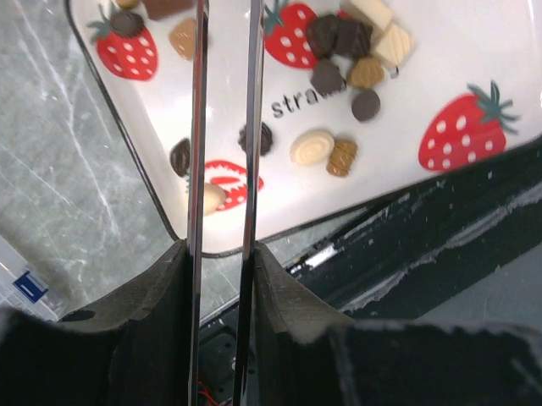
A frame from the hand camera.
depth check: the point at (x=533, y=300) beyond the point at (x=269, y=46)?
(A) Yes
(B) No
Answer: (A) Yes
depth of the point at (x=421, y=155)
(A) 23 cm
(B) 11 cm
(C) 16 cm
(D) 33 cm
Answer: (D) 33 cm
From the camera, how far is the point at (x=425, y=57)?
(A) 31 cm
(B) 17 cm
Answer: (A) 31 cm
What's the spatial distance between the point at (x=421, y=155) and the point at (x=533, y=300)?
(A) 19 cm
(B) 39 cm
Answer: (A) 19 cm
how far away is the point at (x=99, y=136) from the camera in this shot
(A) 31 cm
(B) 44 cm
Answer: (A) 31 cm
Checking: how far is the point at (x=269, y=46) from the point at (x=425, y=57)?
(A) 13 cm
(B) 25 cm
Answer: (A) 13 cm
